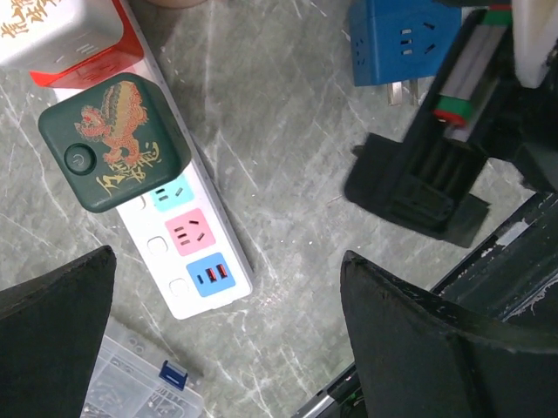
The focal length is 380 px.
Q1. With x set to the white power strip seen at (201, 278)'s center column, would img[:, x:] contain the dark green cube plug seen at (112, 134)'s center?
A1. No

Q2. Would the white power strip seen at (201, 278) need a longer hook than the dark green cube plug seen at (112, 134) to pull it in to the camera?
A2. Yes

Q3. Shifting the white power strip seen at (201, 278) which way, left or right in the camera view, would widen the horizontal gap between it and the dark green cube plug seen at (112, 134)?
A3. Right

Q4. In top-left-origin pixel coordinates, is the y of the white power strip seen at (201, 278) minus the y of the dark green cube plug seen at (112, 134) positive or negative?
A4. Positive

Q5. To drag a selection box from the center of the dark green cube plug seen at (112, 134) to the center of the white power strip seen at (201, 278) in top-origin pixel coordinates, would the y displacement be positive or negative?
A5. Positive

